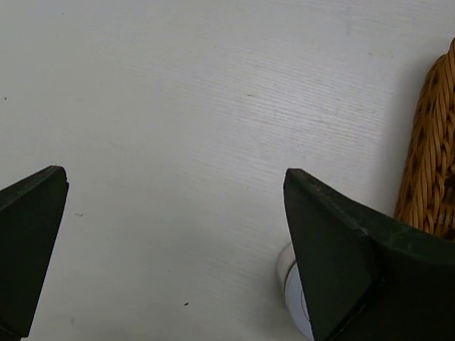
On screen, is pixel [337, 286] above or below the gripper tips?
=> Below.
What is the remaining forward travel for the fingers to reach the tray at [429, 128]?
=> Approx. 107 mm.
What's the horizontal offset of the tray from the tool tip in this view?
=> Right: 186 mm.
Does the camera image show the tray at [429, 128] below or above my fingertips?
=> Above.
